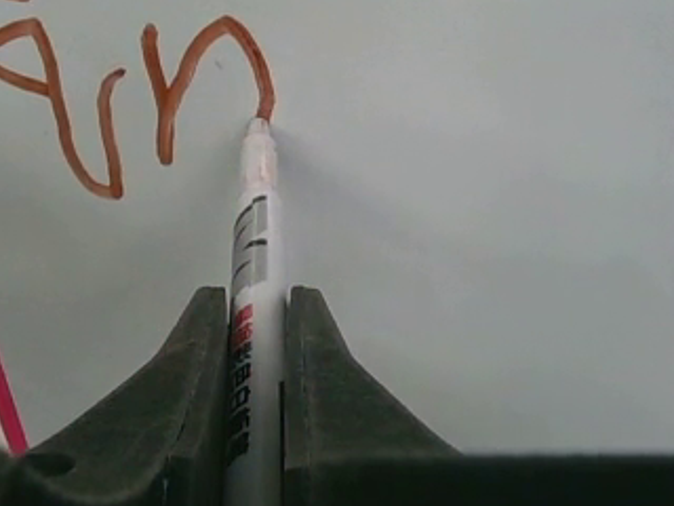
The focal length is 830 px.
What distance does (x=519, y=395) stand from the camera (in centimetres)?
23.8

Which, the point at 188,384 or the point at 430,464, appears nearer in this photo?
the point at 430,464

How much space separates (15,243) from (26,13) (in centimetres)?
6.2

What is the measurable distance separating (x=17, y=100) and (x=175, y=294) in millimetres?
64

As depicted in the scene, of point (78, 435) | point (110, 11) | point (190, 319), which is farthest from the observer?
point (110, 11)

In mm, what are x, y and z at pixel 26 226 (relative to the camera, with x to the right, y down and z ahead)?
(-79, -7, 206)

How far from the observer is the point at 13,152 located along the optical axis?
0.20 metres

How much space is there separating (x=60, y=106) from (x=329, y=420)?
12.9 cm

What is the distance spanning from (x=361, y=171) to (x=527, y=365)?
0.251 feet

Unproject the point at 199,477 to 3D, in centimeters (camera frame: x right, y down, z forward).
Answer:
(-1.2, 1.9, 7.1)

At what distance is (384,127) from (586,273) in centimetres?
6.7

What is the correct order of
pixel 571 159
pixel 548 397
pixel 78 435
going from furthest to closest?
pixel 548 397 → pixel 571 159 → pixel 78 435

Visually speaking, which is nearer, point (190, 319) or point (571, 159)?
point (190, 319)

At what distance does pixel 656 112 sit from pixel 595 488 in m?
0.17

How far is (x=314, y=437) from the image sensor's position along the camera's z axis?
0.276 ft

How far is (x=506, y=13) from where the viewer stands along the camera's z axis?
177 mm

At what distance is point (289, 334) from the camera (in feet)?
0.39

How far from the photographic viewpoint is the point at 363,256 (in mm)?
212

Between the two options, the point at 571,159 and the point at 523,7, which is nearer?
the point at 523,7

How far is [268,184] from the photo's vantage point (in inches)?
6.66

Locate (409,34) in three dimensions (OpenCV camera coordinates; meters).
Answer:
(0.016, -0.048, 0.180)

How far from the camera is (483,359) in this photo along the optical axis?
23.1cm

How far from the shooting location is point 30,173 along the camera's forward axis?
198 mm
